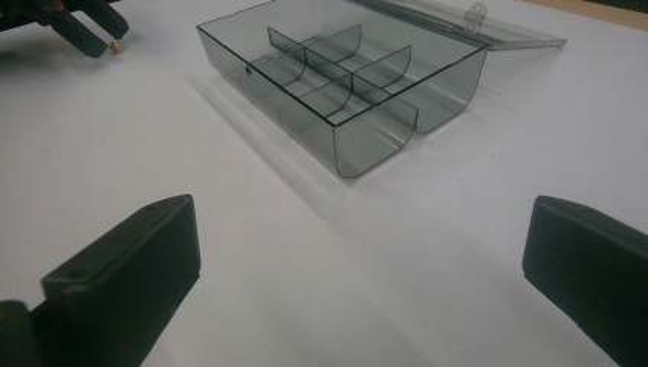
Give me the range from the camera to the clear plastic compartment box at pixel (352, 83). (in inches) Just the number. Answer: 9.2
